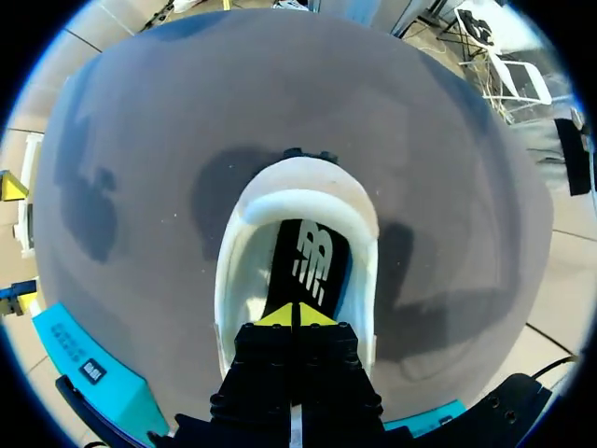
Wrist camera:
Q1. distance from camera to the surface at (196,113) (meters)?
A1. It's roughly 0.160 m from the lens.

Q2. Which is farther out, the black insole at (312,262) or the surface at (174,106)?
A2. The surface at (174,106) is farther.

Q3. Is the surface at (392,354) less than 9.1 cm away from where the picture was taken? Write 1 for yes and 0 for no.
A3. 0

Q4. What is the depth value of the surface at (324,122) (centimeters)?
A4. Approximately 16.5 cm.

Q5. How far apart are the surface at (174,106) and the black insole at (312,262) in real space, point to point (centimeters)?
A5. approx 21.8 cm

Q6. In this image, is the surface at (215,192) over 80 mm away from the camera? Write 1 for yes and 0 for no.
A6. 1

